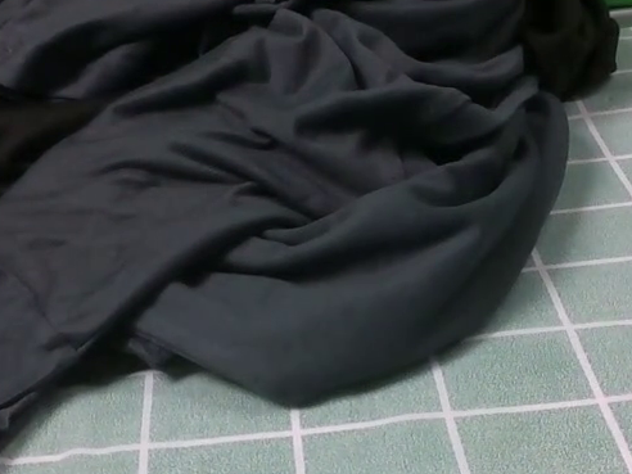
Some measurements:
1. Which is further off, the spot at (627, 67) or the spot at (244, 263)?
The spot at (627, 67).
2. What's the straight distance from the spot at (244, 263) over to the spot at (257, 109)?
Roughly 0.06 metres.
3. i need the depth for the spot at (554, 355)
Roughly 0.39 metres.
4. How far does the spot at (360, 148) lie from the point of view of this shot?
Roughly 0.41 metres.
5. What's the camera's distance to the spot at (257, 109)?
Roughly 0.42 metres.
6. Depth of the spot at (248, 243) from the viewer?
Roughly 0.40 metres.
7. please estimate depth for the spot at (342, 123)
Roughly 0.41 metres.
